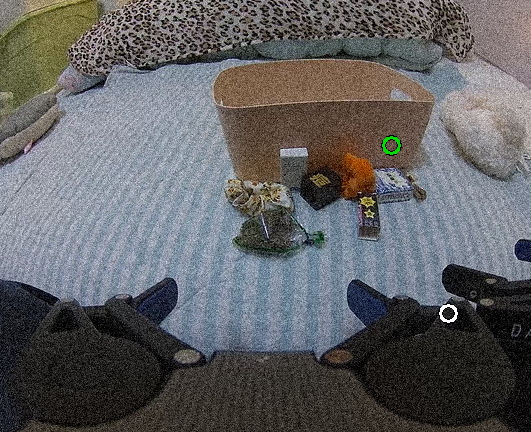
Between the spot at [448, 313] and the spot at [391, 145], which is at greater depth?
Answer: The spot at [391, 145]
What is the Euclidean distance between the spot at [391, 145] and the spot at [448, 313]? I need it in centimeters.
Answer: 29.0 cm
